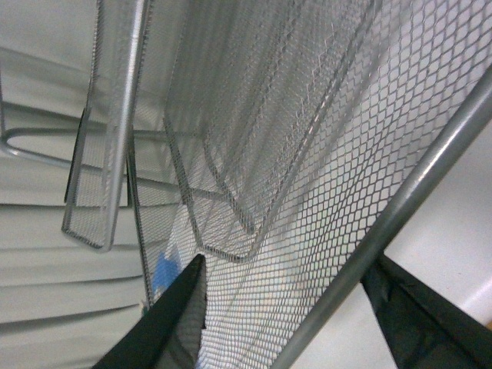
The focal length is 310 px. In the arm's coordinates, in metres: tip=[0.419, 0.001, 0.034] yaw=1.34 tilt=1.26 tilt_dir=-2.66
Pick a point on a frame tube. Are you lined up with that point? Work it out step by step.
Frame tube: pixel (400, 207)
Spot straight below the gripper: (468, 265)
Error right in the image ≈ 0.036 m (measured in the arm's xy plane; from this camera angle, the point appears left of the landing spot)
Error up in the image ≈ 0.012 m
Image right, in the arm's axes = (cos(yaw), sin(yaw)) = (cos(1.34), sin(1.34)) = (0.229, 0.973)
Image up, in the arm's axes = (-sin(yaw), cos(yaw)) = (-0.973, 0.229)
Move = error right × image right + error up × image up = 0.036 × (0.229, 0.973) + 0.012 × (-0.973, 0.229) = (-0.003, 0.038) m
Target = tip + move = (0.419, 0.001) + (-0.003, 0.038) = (0.416, 0.039) m
Distance to move = √((-0.003)² + 0.038²) = 0.038 m
Lined up (within 0.02 m)? 0.038 ≥ 0.02, so no
